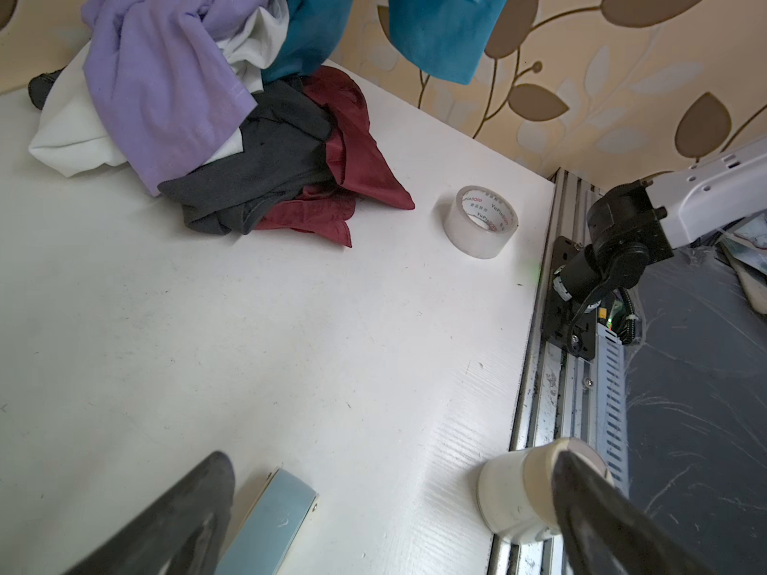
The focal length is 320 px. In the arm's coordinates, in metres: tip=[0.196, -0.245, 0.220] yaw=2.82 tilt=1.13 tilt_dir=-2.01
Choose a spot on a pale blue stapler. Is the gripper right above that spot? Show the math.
Pale blue stapler: pixel (274, 518)
Going straight down, the gripper lands at: (329, 520)
Error right in the picture: about -0.040 m
Error up in the picture: about -0.002 m
Picture right, in the arm's axes = (cos(yaw), sin(yaw)) = (cos(2.82), sin(2.82)) = (-0.949, 0.316)
Picture up, in the arm's axes = (-sin(yaw), cos(yaw)) = (-0.316, -0.949)
Move = error right * picture right + error up * picture up = -0.040 * (-0.949, 0.316) + (-0.002) * (-0.316, -0.949) = (0.039, -0.011) m
Goal = tip + move = (0.196, -0.245) + (0.039, -0.011) = (0.235, -0.256) m
Distance to move = sqrt(0.039^2 + (-0.011)^2) = 0.041 m
Lined up (within 0.02 m)? 0.041 >= 0.02, so no
